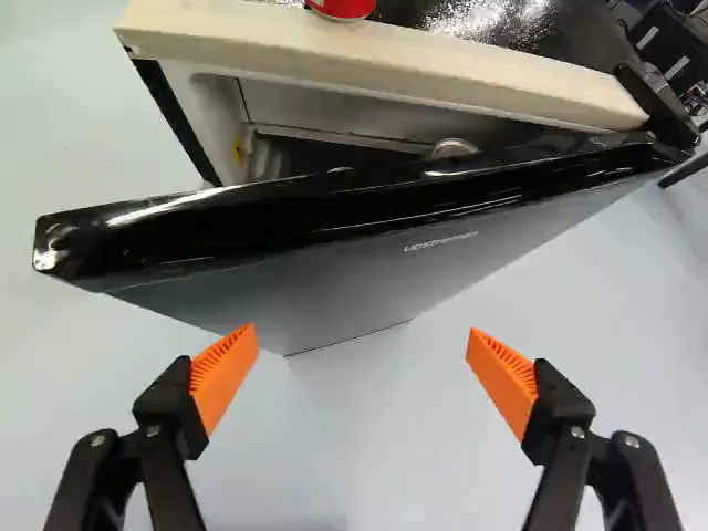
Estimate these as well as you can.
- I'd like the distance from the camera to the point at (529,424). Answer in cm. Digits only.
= 11.4
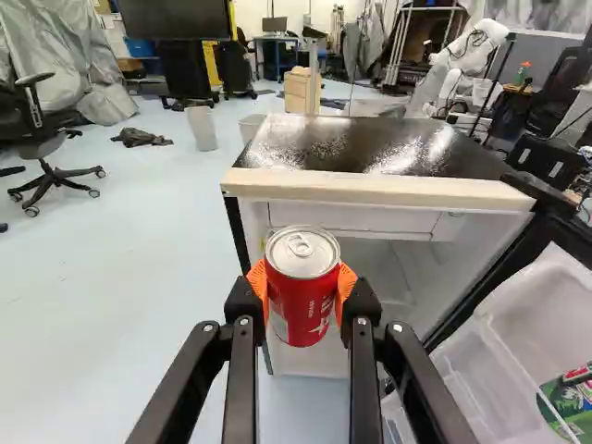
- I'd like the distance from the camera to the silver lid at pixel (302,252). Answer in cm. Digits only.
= 17.9
